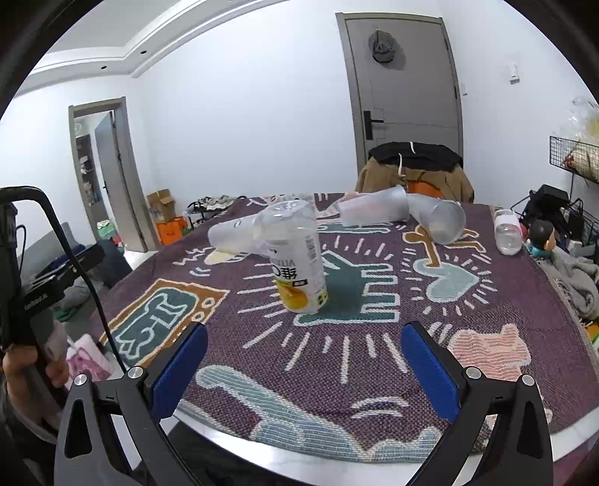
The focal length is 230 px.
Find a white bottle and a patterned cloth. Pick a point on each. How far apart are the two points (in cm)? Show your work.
White bottle: pixel (288, 225), depth ~ 23.8 cm
Patterned cloth: pixel (325, 383), depth ~ 19.7 cm
Offset in the image plane ~ 15.9 cm
Depth offset = 23.8 - 19.7 = 4.1 cm
Total distance = sqrt(offset in the image plane**2 + depth offset**2) = sqrt(15.9**2 + 4.1**2) = 16.4 cm
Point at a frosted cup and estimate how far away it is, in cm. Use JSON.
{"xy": [441, 218], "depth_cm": 36.9}
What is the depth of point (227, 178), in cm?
205.2
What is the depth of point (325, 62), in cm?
132.2
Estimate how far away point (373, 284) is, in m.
0.321
